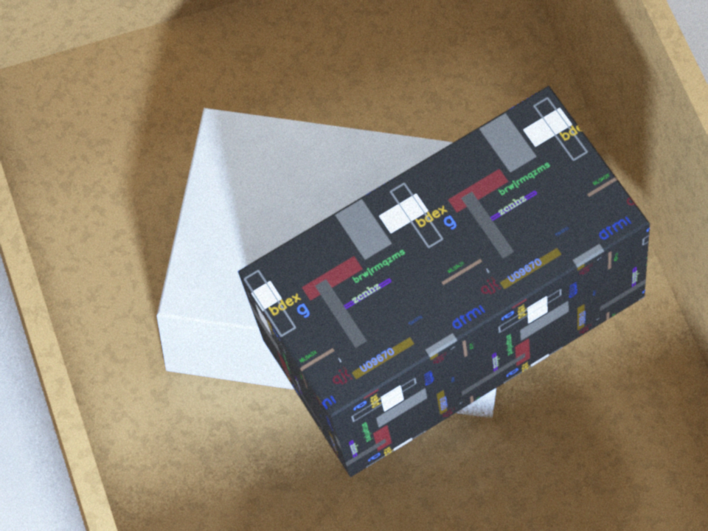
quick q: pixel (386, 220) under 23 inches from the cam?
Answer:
nope
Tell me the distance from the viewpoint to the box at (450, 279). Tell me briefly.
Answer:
From the lens, the box at (450, 279) is about 31.8 inches away.
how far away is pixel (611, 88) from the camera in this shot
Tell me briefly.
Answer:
Pixel (611, 88) is at a depth of 37.0 inches.
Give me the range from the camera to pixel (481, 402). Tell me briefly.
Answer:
The range from the camera to pixel (481, 402) is 35.6 inches.
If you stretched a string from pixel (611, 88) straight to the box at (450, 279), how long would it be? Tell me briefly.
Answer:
A string stretched from pixel (611, 88) to the box at (450, 279) would measure 6.6 inches.
